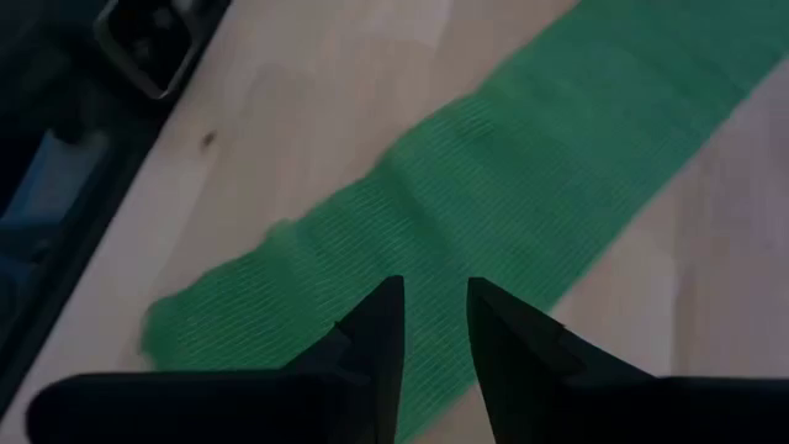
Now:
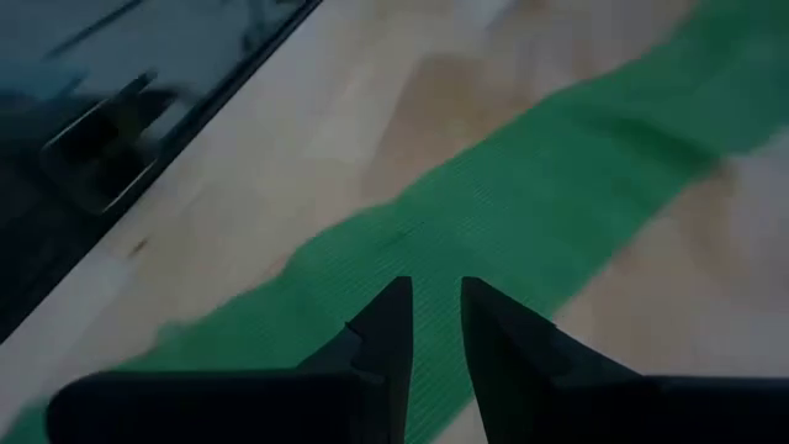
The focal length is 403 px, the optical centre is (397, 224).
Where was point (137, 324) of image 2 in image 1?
[235, 226]
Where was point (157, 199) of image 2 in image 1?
[210, 83]
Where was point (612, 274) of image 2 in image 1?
[700, 173]
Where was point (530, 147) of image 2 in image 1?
[620, 27]
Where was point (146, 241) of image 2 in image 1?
[214, 134]
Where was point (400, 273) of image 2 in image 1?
[498, 171]
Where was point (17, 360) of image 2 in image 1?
[123, 263]
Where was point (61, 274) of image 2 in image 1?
[131, 172]
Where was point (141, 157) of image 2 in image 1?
[187, 25]
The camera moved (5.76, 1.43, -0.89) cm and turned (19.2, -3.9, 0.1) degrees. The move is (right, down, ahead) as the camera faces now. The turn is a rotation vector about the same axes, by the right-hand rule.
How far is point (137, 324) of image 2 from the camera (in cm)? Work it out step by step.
In image 1: (235, 226)
Lens distortion: small
Corrected for the turn = (235, 226) rotated by (-19.2, 3.9, -0.1) degrees = (258, 365)
Shift in x = 258 - 137 = 121 px
Pixels from centre = 258 - 397 = -139 px
Depth = (focal length × move right - pixels from centre × move ahead) / shift = (403 × 5.76 - (-139) × (-0.89)) / 121 = (2321.28 - 123.71) / 121 = 2197.57 / 121 = 18.2 cm
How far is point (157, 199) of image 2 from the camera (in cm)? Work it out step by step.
In image 1: (210, 83)
Lens distortion: small
Corrected for the turn = (210, 83) rotated by (-19.2, 3.9, -0.1) degrees = (252, 226)
Shift in x = 252 - 157 = 95 px
Pixels from centre = 252 - 397 = -145 px
Depth = (focal length × move right - pixels from centre × move ahead) / shift = (403 × 5.76 - (-145) × (-0.89)) / 95 = (2321.28 - 129.05) / 95 = 2192.23 / 95 = 23.1 cm
